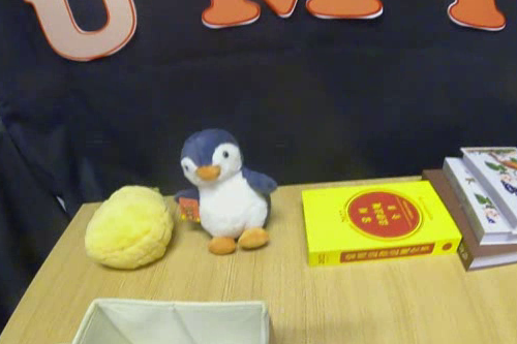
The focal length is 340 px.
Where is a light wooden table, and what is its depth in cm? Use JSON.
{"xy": [472, 331], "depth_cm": 35.0}
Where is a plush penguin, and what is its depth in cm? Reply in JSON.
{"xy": [225, 190], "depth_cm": 55.2}
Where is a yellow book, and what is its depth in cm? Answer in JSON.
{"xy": [381, 221], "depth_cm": 52.6}
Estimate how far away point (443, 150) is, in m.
0.661
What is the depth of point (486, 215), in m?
0.435
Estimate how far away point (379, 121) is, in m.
0.665
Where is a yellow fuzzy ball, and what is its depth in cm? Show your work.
Location: (129, 226)
Edge pixels: (86, 228), (174, 228)
Apparent size = 174 - 86 = 88 px
Actual size ≈ 15.5 cm
Depth = focal length · actual size / apparent size = 340 · 15.5 / 88 = 59.9 cm
